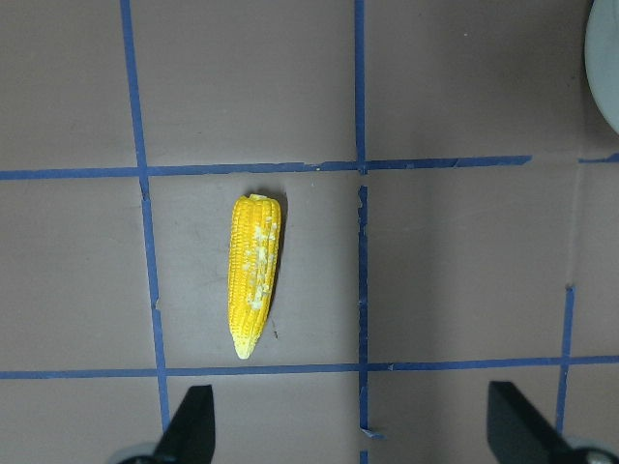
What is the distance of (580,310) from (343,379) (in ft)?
0.950

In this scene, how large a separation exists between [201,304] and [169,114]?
0.216m

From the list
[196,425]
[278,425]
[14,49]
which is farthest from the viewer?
[278,425]

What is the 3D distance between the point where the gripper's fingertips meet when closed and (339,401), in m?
0.413

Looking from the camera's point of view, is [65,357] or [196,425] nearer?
[196,425]

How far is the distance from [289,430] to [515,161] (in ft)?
1.353

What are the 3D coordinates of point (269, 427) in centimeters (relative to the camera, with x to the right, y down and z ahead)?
(-5.3, 23.9, 55.2)

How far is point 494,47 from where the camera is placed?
0.467 m

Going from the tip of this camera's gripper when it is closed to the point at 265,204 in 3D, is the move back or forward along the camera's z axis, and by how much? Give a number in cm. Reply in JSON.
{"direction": "forward", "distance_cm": 30.0}

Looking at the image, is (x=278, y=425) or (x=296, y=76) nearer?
(x=296, y=76)

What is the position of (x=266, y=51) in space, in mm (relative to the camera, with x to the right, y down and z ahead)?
(-48, -190, 468)

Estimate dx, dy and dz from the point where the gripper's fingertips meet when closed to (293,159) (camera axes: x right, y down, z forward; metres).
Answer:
(-0.033, -0.139, 0.329)

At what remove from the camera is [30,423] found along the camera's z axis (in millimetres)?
550

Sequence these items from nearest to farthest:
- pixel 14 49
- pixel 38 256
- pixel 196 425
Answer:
pixel 196 425
pixel 14 49
pixel 38 256

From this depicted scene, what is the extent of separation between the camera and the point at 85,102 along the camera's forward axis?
47.7cm

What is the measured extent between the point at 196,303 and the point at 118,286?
0.300 feet

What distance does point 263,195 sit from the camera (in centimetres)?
49.8

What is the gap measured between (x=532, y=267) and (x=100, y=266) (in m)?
0.494

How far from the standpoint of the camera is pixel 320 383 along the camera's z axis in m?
0.541

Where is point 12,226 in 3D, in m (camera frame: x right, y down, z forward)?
(-0.337, -0.008, 0.503)

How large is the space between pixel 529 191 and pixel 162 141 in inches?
16.02

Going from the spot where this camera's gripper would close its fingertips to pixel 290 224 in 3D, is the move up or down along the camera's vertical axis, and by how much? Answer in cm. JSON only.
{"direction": "up", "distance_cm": 6.8}

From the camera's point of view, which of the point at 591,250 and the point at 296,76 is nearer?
the point at 296,76

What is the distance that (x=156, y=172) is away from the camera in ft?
1.615

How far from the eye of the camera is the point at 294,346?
53.3 centimetres

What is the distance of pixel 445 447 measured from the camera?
558mm

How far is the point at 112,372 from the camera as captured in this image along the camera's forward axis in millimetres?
538
